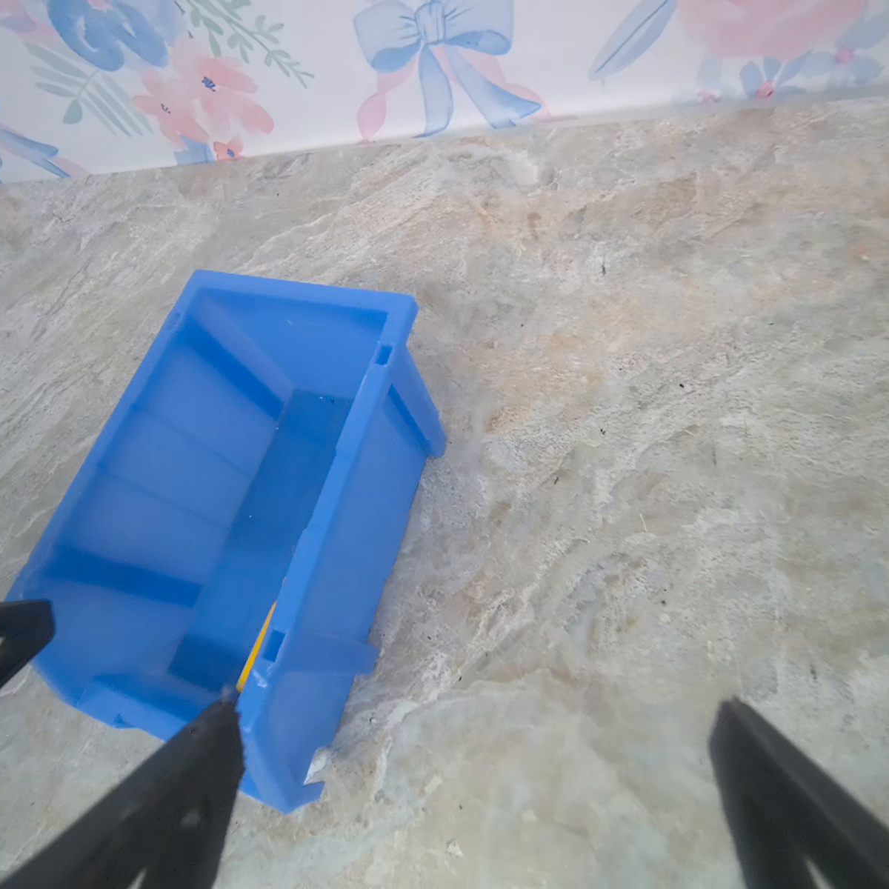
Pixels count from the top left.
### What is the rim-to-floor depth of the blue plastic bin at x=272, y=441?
10.8 cm

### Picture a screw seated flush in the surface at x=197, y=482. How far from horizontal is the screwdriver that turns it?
3°

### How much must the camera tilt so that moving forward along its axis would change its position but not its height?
61°

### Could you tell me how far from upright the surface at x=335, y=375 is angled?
1°

